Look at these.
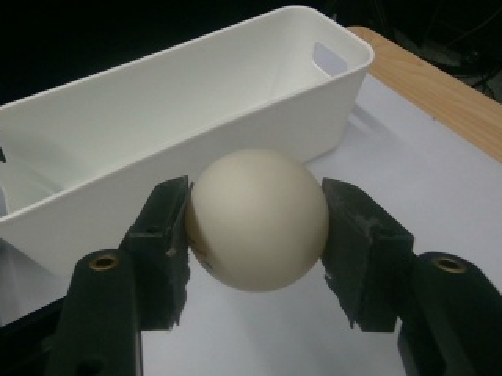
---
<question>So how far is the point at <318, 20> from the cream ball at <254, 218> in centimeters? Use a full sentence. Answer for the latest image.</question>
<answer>The cream ball at <254, 218> lies at a distance from the point at <318, 20> of about 25.9cm.</answer>
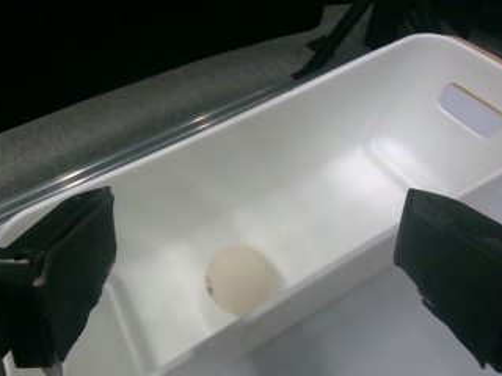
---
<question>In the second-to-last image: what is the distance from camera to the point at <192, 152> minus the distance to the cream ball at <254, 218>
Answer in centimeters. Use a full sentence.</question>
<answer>Subtracting the depth of the cream ball at <254, 218> from that of the point at <192, 152> gives 13.7cm.</answer>
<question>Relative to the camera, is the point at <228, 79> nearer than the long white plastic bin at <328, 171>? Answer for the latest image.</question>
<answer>No.</answer>
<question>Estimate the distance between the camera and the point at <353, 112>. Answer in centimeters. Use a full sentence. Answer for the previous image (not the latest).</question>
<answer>The distance from the camera to the point at <353, 112> comes out to 35.3cm.</answer>
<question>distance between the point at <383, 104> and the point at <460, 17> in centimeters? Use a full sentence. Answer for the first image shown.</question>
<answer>The distance from the point at <383, 104> to the point at <460, 17> is 115.8cm.</answer>
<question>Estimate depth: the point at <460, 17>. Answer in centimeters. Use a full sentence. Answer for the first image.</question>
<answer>The camera is separated from the point at <460, 17> by 123.0cm.</answer>
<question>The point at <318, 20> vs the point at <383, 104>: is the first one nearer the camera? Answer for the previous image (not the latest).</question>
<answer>Yes.</answer>
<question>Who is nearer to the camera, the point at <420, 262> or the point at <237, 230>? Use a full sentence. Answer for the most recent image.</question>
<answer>Between the point at <420, 262> and the point at <237, 230>, the lens is nearest to the point at <420, 262>.</answer>
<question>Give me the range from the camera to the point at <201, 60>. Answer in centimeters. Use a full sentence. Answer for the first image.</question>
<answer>The estimated depth of the point at <201, 60> from the camera is 27.7cm.</answer>
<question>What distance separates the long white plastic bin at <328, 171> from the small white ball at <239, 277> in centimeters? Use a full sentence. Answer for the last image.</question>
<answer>The distance separating the long white plastic bin at <328, 171> and the small white ball at <239, 277> is roughly 11.2cm.</answer>
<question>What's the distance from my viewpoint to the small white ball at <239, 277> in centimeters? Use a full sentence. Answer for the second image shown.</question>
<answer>The distance from the camera to the small white ball at <239, 277> comes out to 23.3cm.</answer>
